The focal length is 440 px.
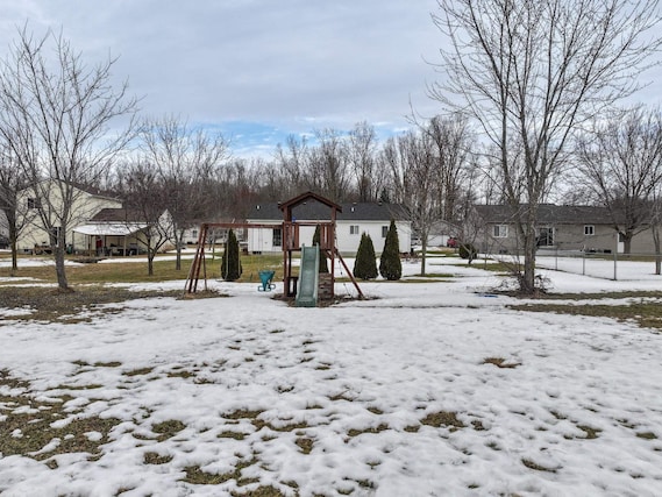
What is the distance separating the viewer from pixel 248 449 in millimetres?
3299

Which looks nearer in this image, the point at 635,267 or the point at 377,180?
the point at 635,267

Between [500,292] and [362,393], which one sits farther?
[500,292]

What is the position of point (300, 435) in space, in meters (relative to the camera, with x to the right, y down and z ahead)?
(-0.25, 1.53, 3.55)

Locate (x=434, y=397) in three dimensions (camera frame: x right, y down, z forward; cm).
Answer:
(102, 148, 437)

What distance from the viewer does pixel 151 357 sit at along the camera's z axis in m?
5.77

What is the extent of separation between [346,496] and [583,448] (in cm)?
189

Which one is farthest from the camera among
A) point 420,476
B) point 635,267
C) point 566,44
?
point 635,267

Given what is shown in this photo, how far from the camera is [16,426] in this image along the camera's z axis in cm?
367

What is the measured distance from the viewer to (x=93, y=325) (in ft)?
25.9

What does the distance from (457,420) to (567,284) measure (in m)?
13.0

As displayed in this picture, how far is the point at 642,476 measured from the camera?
2.91 meters

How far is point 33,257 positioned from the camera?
31304 mm

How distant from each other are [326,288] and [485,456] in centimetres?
873

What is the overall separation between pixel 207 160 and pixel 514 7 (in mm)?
15015

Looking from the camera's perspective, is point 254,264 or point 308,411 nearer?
point 308,411

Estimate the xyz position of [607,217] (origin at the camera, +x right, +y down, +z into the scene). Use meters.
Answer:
(22.69, -2.58, 36.68)

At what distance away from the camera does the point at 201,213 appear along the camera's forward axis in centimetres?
2316

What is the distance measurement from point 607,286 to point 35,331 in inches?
616

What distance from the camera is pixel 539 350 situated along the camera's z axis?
6066mm

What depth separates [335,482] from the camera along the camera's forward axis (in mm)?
2837

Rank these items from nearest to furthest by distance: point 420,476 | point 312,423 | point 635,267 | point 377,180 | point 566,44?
1. point 420,476
2. point 312,423
3. point 566,44
4. point 635,267
5. point 377,180

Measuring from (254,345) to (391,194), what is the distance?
130 ft
